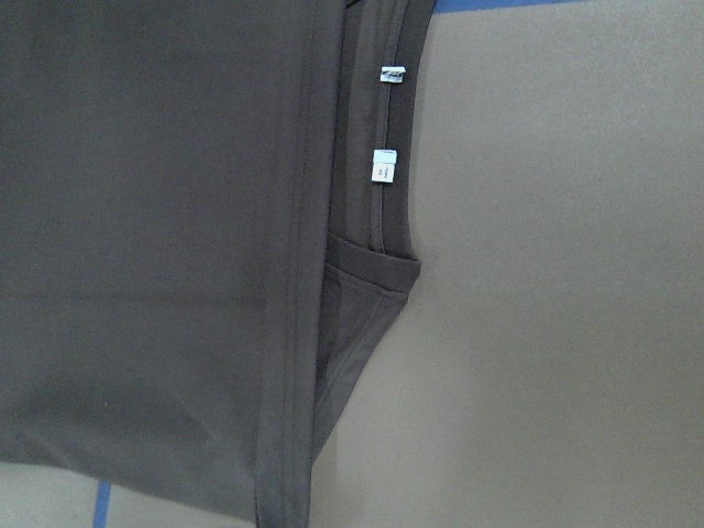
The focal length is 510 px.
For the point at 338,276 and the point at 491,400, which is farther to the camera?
the point at 338,276

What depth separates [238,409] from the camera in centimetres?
29.5

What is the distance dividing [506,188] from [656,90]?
0.09 m

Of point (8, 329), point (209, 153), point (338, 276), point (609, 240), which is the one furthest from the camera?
point (8, 329)

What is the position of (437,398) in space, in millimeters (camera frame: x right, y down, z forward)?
(44, 72, 268)

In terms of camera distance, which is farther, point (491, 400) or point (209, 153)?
point (209, 153)

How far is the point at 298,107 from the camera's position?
30.5cm

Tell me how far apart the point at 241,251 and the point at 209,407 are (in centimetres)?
9.4

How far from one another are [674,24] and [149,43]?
1.023ft

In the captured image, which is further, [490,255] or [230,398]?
[230,398]

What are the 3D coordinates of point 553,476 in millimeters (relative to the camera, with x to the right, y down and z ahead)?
(98, 105, 250)

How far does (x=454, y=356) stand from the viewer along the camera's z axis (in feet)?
0.88

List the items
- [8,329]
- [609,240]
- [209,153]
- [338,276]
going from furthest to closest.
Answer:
[8,329] → [209,153] → [338,276] → [609,240]

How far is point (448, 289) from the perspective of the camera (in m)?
0.27

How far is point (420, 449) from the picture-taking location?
0.27m

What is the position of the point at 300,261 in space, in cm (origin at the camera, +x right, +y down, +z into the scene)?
(-3.0, -0.1, 29.5)

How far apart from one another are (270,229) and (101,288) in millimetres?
123

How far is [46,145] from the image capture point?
0.35 meters

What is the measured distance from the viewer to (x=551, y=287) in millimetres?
258

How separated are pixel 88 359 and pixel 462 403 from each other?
236 mm

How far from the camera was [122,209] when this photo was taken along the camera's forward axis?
33.2cm

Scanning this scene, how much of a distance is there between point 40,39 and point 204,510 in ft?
1.13

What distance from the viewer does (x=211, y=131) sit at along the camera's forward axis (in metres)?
0.32
